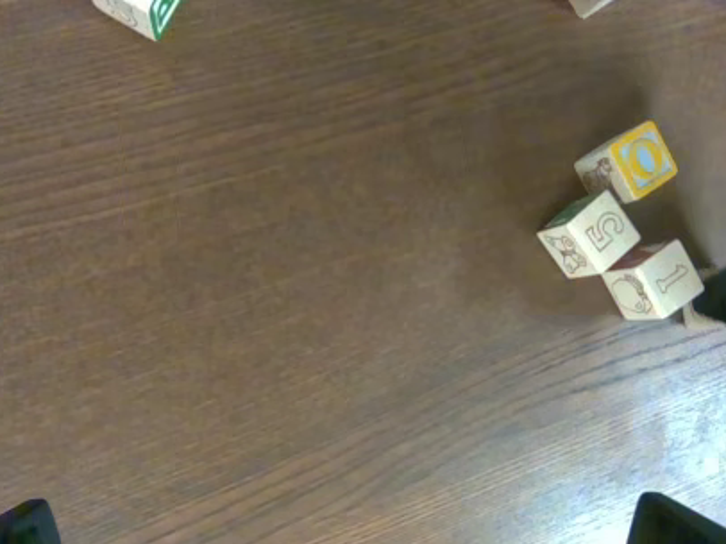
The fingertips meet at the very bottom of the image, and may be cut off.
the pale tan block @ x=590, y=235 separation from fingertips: 23.4 cm.
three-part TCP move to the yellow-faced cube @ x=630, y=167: 14.0 cm right, then 1.5 cm up, then 22.1 cm forward.
